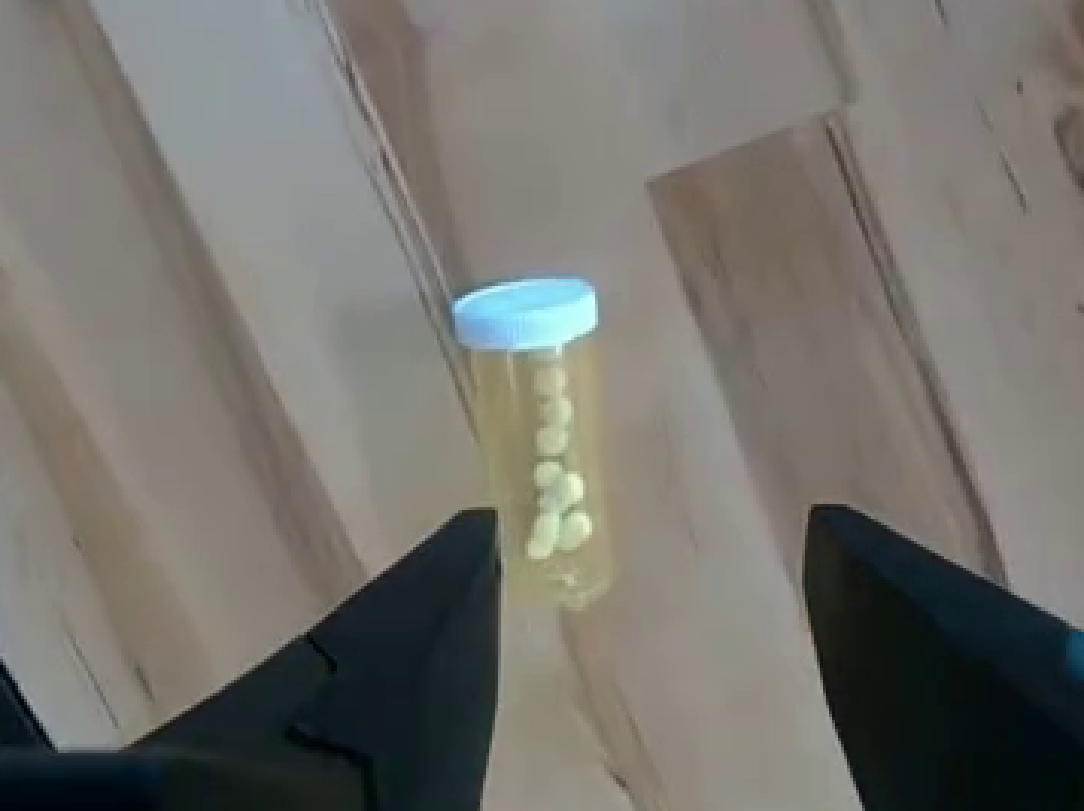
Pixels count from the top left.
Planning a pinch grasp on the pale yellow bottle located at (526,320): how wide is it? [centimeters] 2.3
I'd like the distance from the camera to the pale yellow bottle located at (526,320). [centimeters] 18.7
